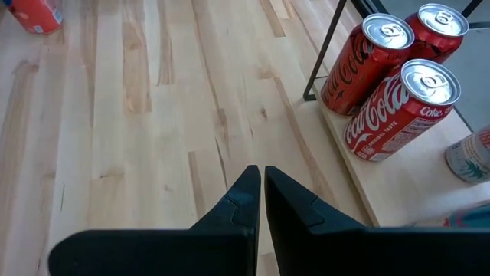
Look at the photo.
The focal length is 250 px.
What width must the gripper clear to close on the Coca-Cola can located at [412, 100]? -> 60 millimeters.
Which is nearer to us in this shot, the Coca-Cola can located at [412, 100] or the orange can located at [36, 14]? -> The Coca-Cola can.
